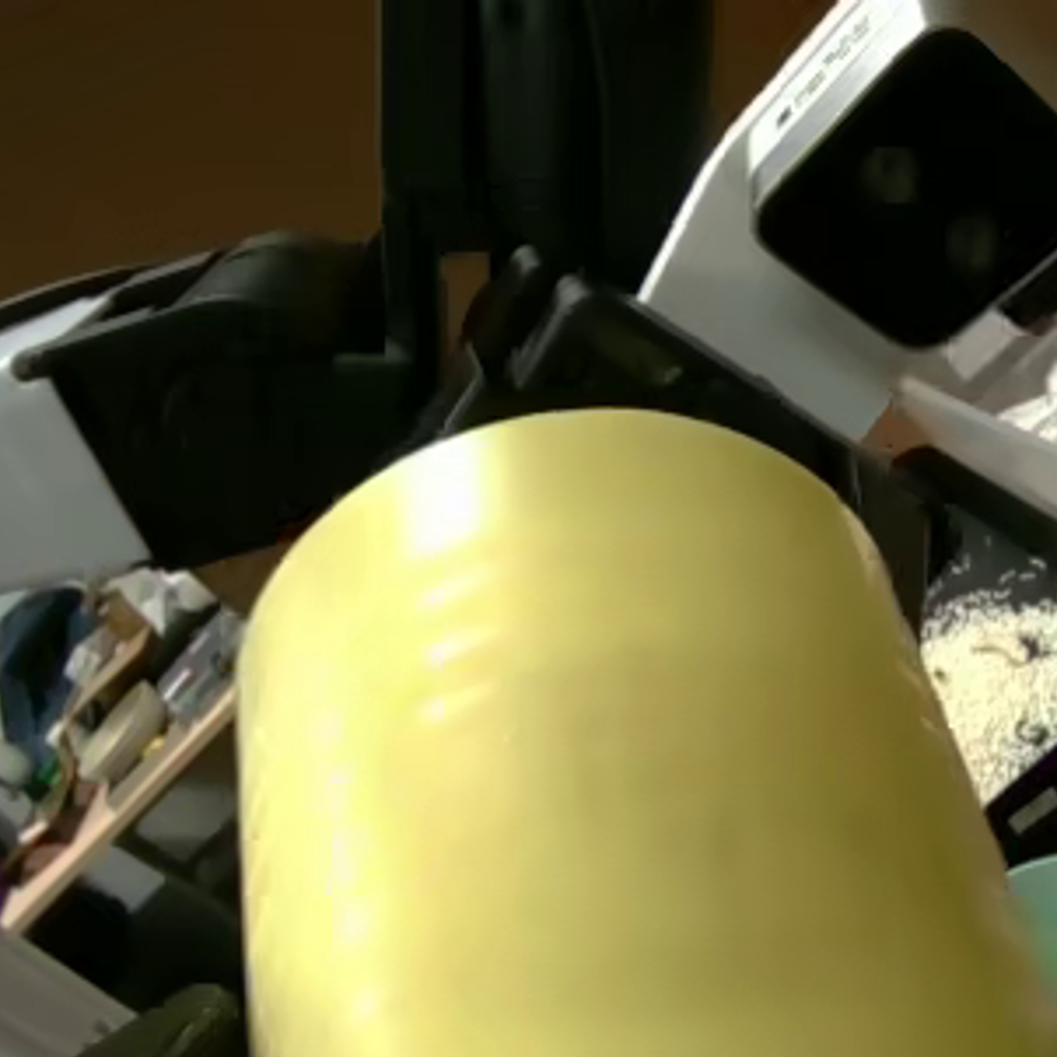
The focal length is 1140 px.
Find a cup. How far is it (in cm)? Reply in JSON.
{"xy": [638, 806], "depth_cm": 7.9}
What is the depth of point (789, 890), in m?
0.078
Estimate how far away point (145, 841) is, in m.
1.832
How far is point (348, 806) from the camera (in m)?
0.086
